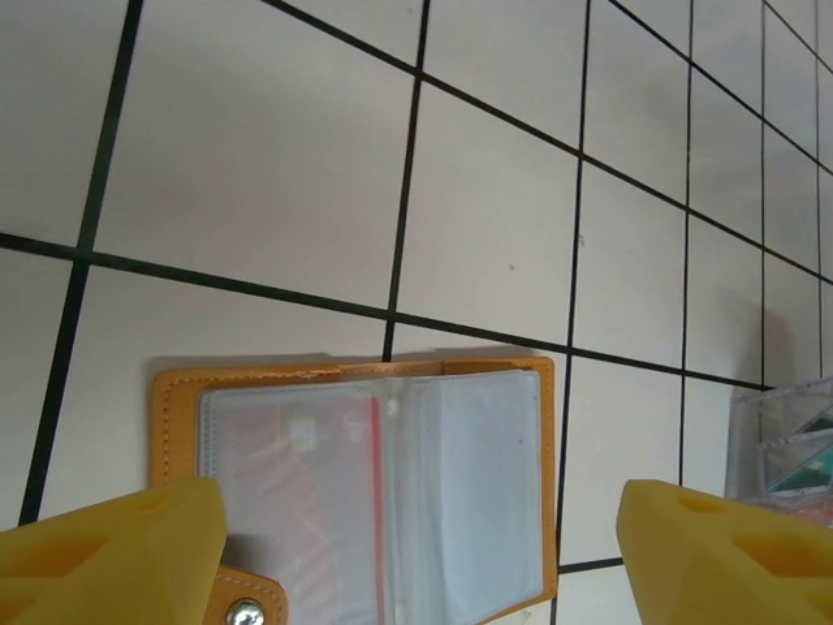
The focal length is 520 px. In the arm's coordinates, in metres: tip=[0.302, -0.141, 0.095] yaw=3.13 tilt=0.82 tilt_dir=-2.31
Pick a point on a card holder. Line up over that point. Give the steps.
Card holder: at (380, 495)
Where the gripper would land: (272, 451)
Error right in the picture ≈ 0.037 m
Error up in the picture ≈ -0.019 m
Picture right, in the arm's axes = (cos(yaw), sin(yaw)) = (cos(3.13), sin(3.13)) = (-1.000, 0.012)
Picture up, in the arm's axes = (-sin(yaw), cos(yaw)) = (-0.012, -1.000)
Move = error right * picture right + error up * picture up = 0.037 * (-1.000, 0.012) + (-0.019) * (-0.012, -1.000) = (-0.037, 0.019) m
Target = tip + move = (0.302, -0.141) + (-0.037, 0.019) = (0.265, -0.122) m
Length of the move = sqrt((-0.037)^2 + 0.019^2) = 0.042 m
Already lined up (within 0.02 m)? 0.042 >= 0.02, so no
